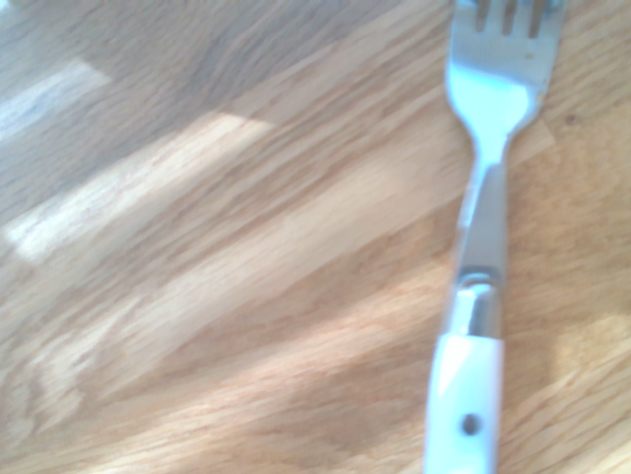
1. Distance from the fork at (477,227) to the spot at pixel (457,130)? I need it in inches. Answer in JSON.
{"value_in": 1.0}
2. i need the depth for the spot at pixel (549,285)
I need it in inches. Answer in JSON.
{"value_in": 5.6}
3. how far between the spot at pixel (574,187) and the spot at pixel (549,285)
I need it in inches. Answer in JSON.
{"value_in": 1.0}
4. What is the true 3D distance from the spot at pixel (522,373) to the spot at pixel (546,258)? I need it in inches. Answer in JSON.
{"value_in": 1.1}
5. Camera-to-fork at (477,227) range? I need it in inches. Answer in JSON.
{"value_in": 5.6}
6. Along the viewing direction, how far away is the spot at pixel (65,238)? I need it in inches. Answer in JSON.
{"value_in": 5.7}
